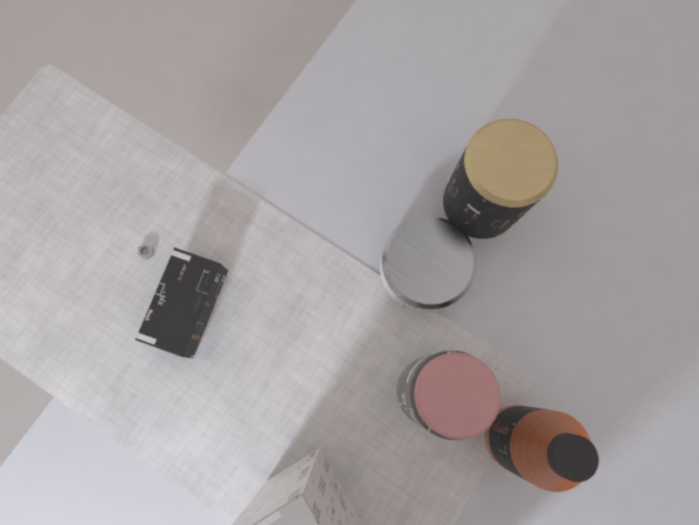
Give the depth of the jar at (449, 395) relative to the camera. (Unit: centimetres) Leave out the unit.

37.9

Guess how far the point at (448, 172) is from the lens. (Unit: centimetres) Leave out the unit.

55.2

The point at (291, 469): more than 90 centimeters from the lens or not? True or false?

false

